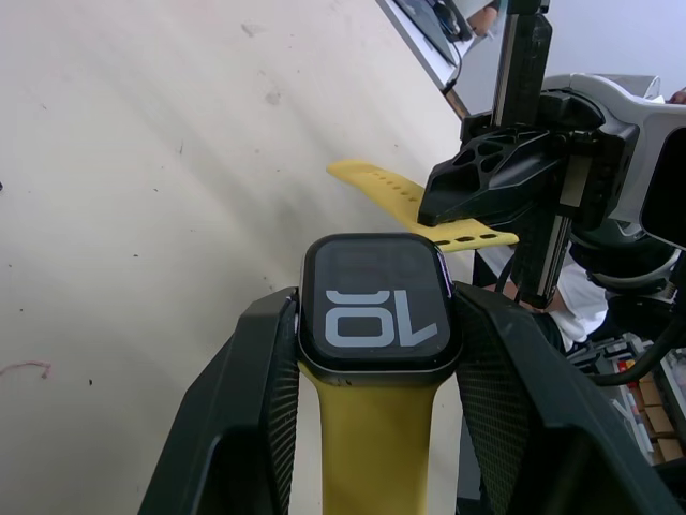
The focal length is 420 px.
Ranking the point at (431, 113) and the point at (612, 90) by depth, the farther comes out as the point at (431, 113).
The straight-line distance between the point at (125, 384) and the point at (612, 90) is 20.1 cm.
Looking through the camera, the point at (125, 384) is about 12.7 cm away.
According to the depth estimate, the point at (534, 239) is 17.0 cm from the camera.
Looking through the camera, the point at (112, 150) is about 15.9 cm away.
